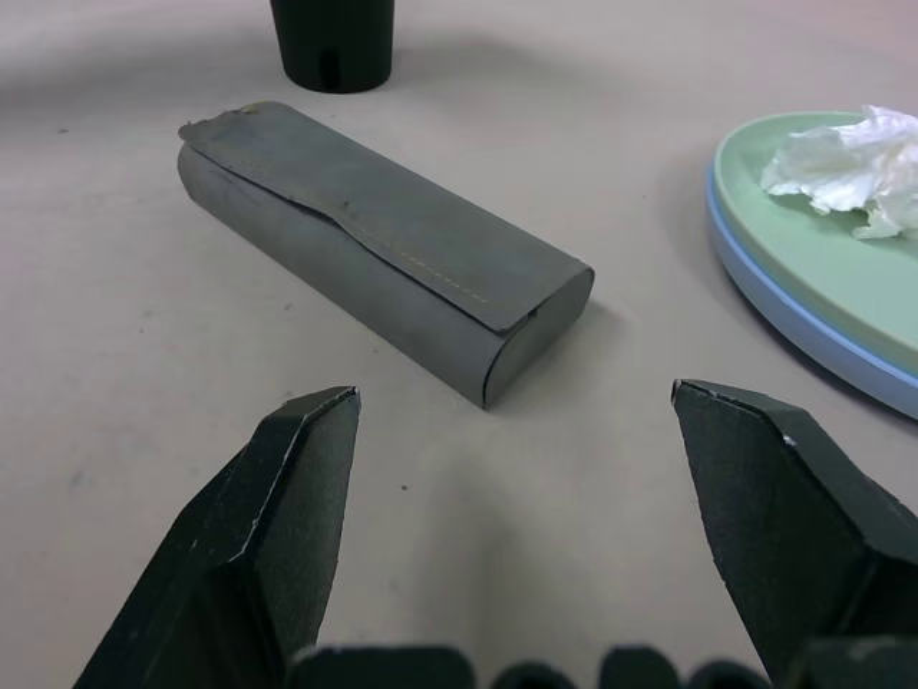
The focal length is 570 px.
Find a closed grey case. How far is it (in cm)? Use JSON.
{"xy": [380, 237], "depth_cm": 17.1}
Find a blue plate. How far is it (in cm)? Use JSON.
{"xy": [782, 300], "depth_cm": 17.3}
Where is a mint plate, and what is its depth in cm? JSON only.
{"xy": [818, 259], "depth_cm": 22.1}
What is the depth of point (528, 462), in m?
0.16
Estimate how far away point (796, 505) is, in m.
0.07
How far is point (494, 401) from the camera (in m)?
0.17
